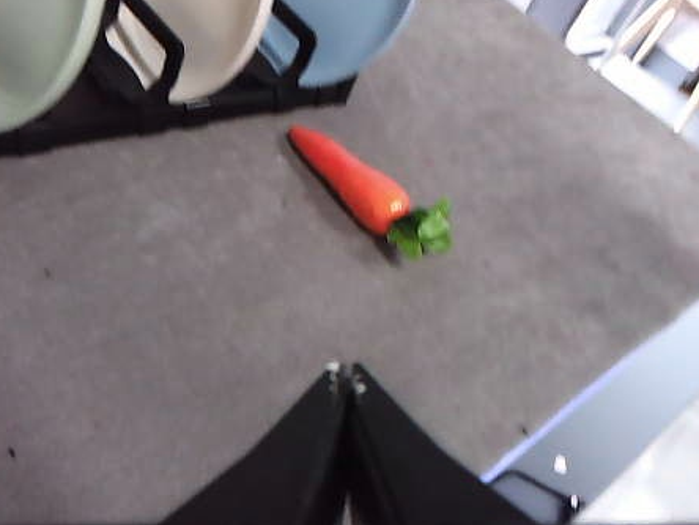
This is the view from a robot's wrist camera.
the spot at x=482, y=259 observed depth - 24.3 in
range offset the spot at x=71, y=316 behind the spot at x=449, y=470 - 13.4 in
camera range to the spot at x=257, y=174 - 23.1 in
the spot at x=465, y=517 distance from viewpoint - 3.2 in
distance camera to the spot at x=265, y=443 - 3.9 in
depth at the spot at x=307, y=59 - 25.3 in
